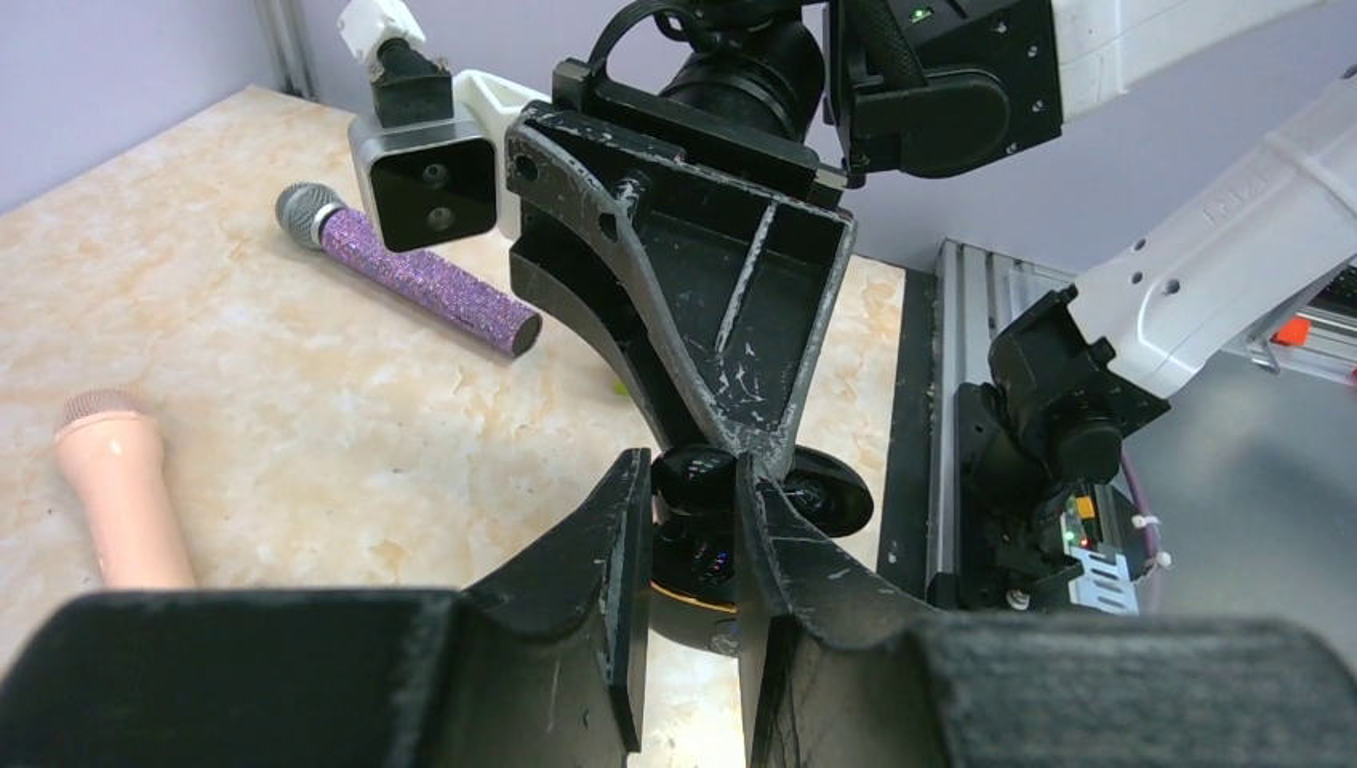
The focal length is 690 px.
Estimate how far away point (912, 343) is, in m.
0.600
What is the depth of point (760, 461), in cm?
14.7
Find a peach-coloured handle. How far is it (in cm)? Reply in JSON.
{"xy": [111, 452], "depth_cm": 36.6}
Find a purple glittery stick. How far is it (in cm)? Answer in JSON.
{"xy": [440, 287], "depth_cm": 50.5}
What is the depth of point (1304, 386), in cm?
62.6
